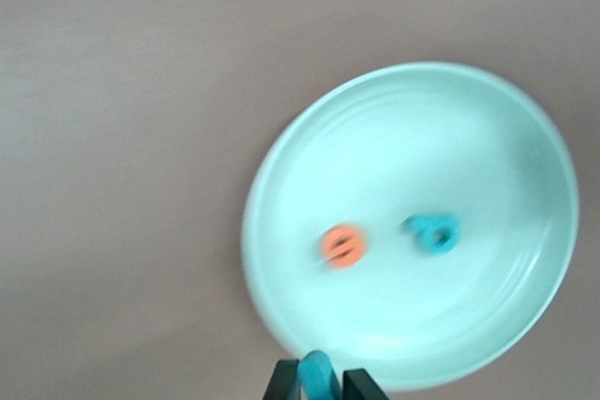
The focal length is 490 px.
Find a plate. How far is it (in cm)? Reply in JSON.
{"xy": [461, 149], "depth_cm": 29.9}
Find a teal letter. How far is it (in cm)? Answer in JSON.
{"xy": [433, 233], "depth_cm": 31.0}
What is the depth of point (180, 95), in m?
0.270
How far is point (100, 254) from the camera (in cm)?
28.6
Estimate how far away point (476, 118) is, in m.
0.292
